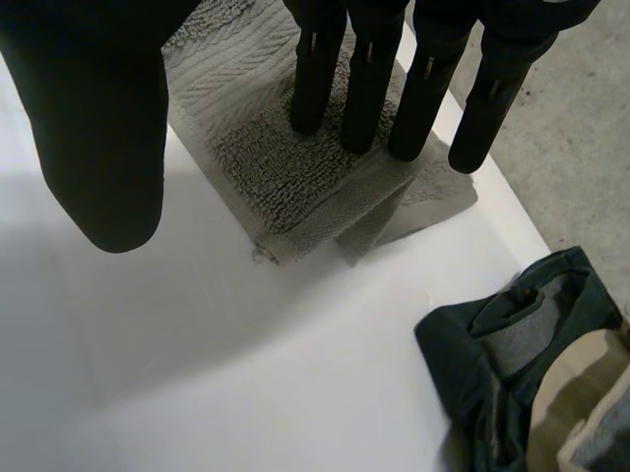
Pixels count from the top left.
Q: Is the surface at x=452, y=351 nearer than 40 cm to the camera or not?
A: Yes
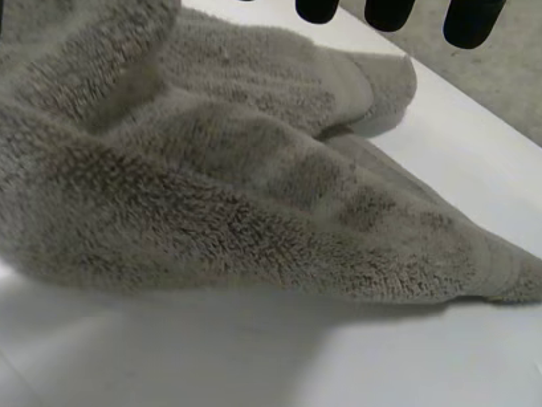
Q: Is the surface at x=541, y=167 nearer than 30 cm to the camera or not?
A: No
